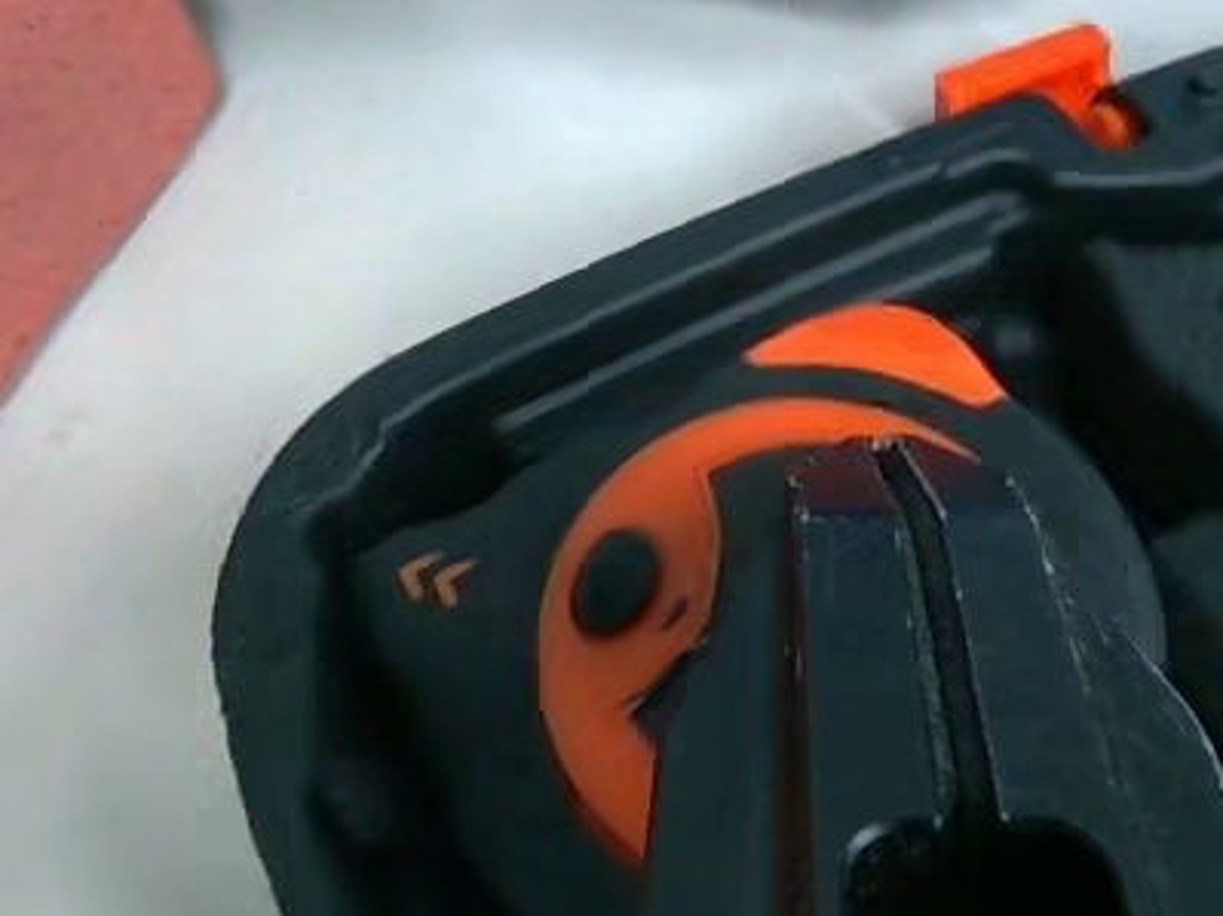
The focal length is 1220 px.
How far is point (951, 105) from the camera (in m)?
0.147
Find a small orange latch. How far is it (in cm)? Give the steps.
Position in the image: (1062, 65)
Edges: (936, 85), (1108, 85)
Size in pixels = 1108 − 936 = 172 px
True size ≈ 2.1 cm
Depth = focal length × true size ÷ size in pixels = 1220 × 2.1 ÷ 172 = 14.9 cm
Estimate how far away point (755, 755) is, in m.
0.063
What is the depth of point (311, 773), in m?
0.095
